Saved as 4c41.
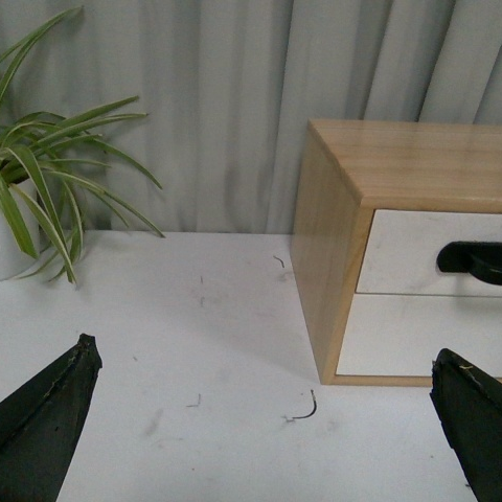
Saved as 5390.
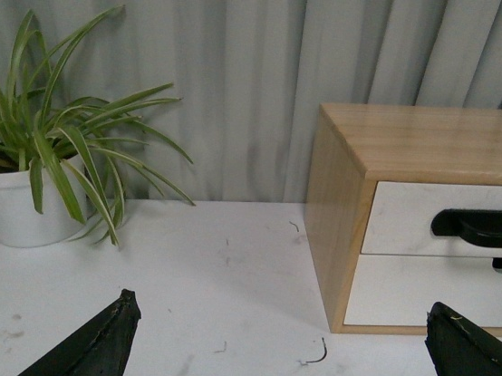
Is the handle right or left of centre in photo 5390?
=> right
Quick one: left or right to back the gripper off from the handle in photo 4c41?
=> left
